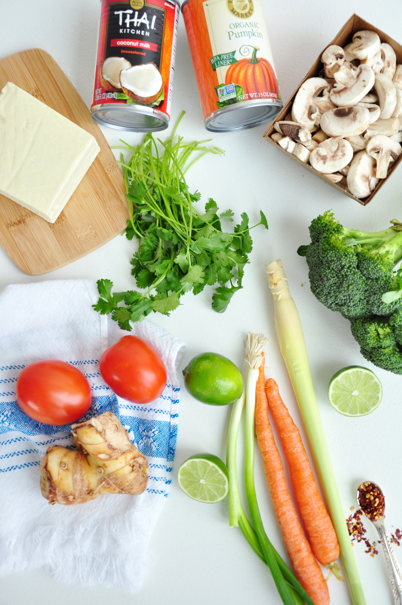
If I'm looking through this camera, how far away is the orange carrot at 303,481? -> around 490 mm
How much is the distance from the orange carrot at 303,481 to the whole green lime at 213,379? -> around 136 mm
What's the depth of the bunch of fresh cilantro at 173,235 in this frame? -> around 481 mm
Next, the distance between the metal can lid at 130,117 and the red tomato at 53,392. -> around 267 mm
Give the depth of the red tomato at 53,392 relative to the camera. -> around 459 mm
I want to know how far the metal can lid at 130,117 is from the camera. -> around 487 mm
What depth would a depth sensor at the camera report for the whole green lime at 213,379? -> around 464 mm
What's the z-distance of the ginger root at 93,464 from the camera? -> around 460 mm
